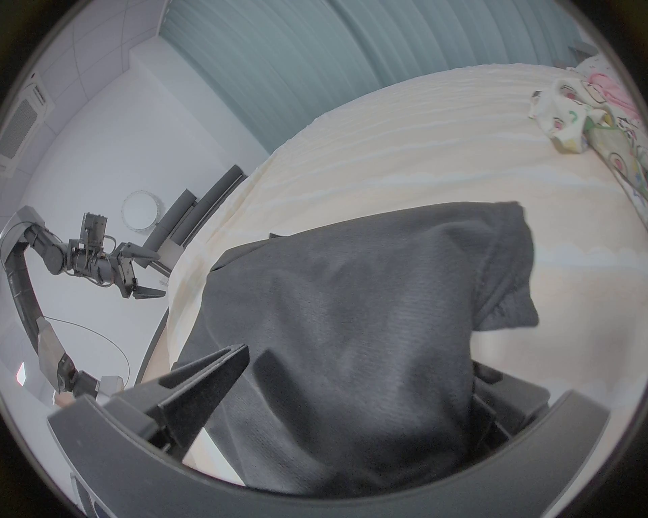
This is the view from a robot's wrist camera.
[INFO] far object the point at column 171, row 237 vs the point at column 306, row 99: point at column 171, row 237
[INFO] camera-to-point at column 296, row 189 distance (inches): 11.8
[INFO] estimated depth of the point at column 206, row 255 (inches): 15.4
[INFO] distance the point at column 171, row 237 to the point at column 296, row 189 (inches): 82.3
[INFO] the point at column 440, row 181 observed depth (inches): 5.0
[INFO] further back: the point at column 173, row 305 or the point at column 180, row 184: point at column 180, row 184
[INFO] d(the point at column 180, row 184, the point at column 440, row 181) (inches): 93.6
